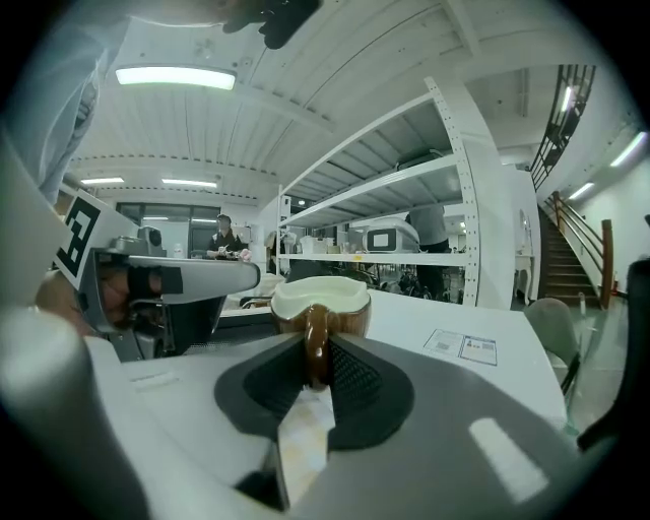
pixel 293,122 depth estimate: 174 centimetres
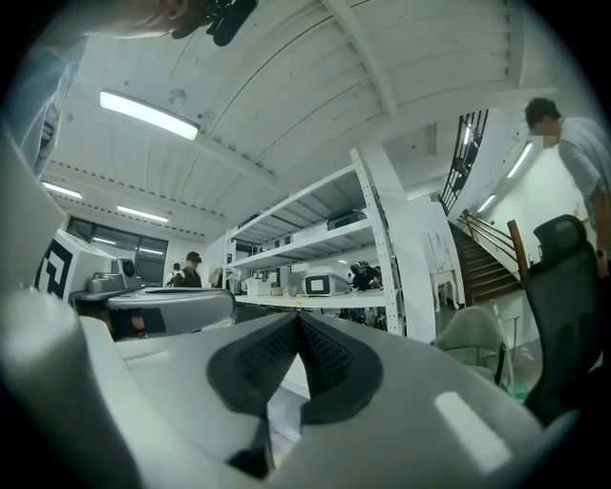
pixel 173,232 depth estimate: 371 centimetres
